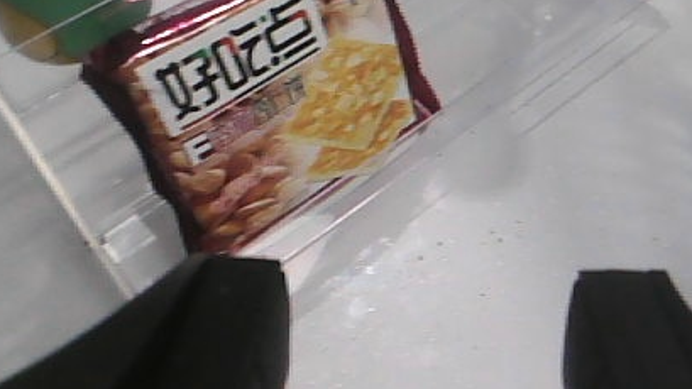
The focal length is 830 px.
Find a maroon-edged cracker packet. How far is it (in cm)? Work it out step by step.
Position in the image: (269, 90)
Edges: (146, 161), (400, 12)
Size in the image = sqrt((400 - 146)^2 + (161 - 12)^2) = 294 px
Physical size: about 13.6 cm
Distance = focal length * physical size / size in the image = 830 * 13.6 / 294 = 38.4 cm
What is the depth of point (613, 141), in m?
0.457
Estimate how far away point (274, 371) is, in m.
0.109
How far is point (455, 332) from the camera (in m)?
0.387
